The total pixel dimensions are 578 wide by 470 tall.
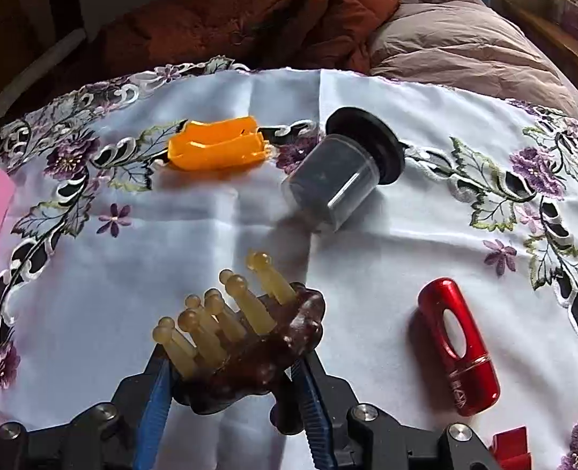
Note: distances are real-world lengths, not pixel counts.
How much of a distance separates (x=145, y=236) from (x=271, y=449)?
0.147 m

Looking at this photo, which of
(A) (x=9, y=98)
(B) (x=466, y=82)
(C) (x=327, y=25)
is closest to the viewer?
(B) (x=466, y=82)

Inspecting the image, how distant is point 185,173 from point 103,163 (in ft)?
0.292

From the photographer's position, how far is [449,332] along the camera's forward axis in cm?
14.6

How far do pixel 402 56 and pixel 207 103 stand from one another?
0.313 meters

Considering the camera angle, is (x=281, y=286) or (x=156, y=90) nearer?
(x=281, y=286)

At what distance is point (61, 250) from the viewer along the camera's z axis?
193mm

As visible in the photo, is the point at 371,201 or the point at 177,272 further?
the point at 371,201

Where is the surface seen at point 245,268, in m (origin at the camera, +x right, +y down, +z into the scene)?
(-0.025, 0.019, 0.184)

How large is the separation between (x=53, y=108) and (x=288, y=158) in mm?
303

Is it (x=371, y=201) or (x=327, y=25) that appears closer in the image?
(x=371, y=201)

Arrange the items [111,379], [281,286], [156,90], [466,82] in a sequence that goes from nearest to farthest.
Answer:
[281,286]
[111,379]
[156,90]
[466,82]

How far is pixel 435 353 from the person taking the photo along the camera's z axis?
0.155 meters

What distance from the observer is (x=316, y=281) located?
17.9 centimetres

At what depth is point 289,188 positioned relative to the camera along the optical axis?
0.185 m

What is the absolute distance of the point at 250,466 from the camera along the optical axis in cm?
12.2

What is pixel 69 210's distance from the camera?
8.85 inches

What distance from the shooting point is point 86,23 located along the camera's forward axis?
696 mm

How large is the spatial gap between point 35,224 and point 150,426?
0.233m

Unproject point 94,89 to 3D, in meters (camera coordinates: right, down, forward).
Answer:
(-0.218, -0.177, 0.310)

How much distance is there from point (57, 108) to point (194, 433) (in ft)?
1.247

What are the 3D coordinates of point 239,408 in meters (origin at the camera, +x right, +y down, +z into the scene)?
(-0.021, 0.082, 0.139)

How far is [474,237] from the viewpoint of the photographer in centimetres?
19.7
